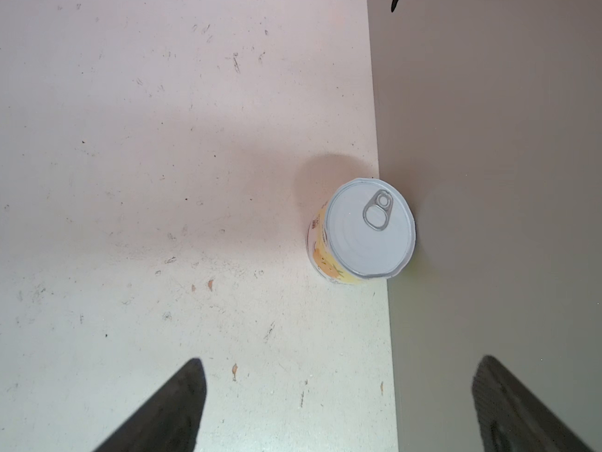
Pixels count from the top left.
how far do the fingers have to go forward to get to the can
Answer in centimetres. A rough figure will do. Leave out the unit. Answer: 14
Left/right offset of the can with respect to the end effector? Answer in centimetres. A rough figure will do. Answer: right by 2
